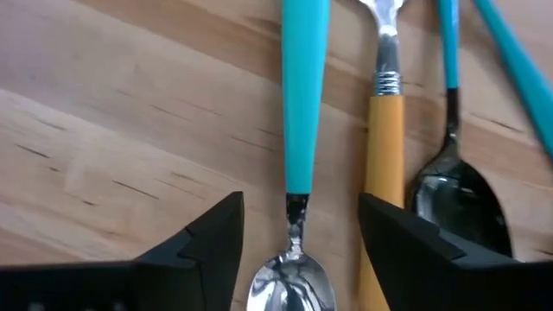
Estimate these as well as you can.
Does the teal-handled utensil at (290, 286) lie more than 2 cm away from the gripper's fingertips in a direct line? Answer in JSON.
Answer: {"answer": true}
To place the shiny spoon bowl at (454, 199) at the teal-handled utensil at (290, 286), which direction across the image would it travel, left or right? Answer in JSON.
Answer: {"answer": "left"}
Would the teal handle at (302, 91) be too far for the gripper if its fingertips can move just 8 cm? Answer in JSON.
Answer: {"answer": false}
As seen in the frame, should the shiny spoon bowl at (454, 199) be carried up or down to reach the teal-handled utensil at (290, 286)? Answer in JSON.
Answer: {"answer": "down"}
